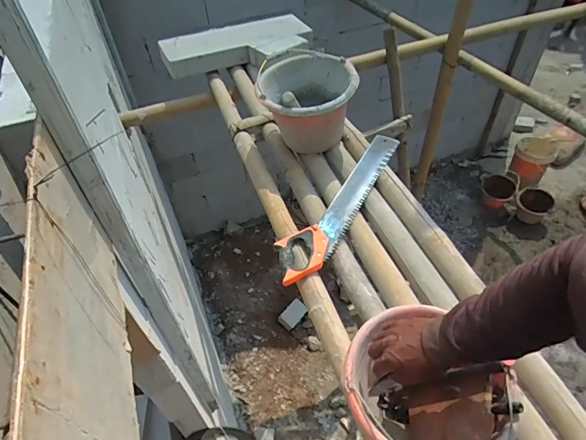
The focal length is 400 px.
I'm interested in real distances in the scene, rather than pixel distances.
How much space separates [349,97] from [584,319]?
2.784 feet

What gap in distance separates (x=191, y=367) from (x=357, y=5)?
2.016 m

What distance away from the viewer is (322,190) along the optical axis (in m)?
1.186

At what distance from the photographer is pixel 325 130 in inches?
45.12

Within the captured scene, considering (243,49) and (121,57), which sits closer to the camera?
(243,49)

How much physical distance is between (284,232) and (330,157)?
0.335m

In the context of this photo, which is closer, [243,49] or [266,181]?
[266,181]

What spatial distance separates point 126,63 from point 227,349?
1940 millimetres

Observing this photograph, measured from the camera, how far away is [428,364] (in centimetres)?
54.0

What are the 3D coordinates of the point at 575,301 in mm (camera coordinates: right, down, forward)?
(229, 65, 325)

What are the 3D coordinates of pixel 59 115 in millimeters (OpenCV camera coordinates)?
(-288, -129, 497)

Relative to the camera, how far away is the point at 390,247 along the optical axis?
37.94 inches

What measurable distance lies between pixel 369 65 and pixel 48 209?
1.523 metres

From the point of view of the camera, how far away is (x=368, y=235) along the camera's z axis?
995 mm

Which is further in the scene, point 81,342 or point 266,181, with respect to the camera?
point 266,181

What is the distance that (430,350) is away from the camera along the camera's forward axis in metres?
0.537

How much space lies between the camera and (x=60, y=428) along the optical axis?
292 millimetres

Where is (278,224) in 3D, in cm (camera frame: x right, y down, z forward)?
(-3.8, 1.1, 106.2)

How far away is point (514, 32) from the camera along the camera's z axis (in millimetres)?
1659

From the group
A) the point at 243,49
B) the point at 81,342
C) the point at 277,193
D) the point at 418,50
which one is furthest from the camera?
the point at 418,50

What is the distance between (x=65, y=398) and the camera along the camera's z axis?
0.313m

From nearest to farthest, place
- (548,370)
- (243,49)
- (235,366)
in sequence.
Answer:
1. (548,370)
2. (243,49)
3. (235,366)

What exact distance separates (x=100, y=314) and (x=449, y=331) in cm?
43.1
